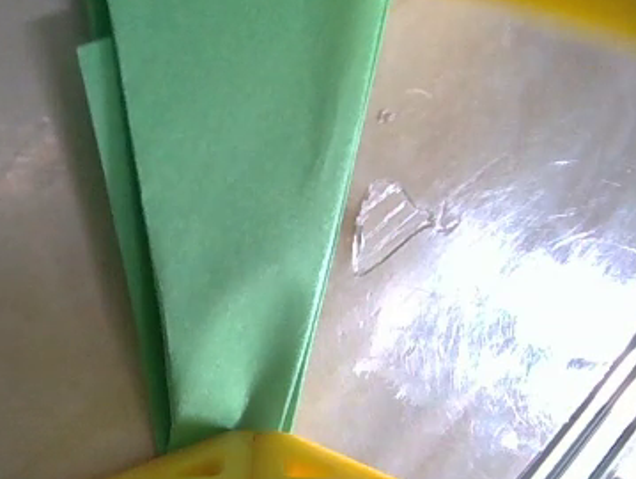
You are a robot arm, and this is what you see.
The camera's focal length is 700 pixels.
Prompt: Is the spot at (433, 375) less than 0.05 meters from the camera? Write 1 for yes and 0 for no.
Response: 0

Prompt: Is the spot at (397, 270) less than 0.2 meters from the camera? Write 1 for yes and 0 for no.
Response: 1

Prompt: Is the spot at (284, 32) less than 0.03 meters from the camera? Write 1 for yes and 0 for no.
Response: 0

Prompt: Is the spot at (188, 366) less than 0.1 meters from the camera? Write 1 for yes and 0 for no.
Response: 1

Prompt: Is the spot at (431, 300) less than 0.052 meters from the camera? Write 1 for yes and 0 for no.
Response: 0

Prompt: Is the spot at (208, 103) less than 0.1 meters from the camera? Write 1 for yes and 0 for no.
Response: 1

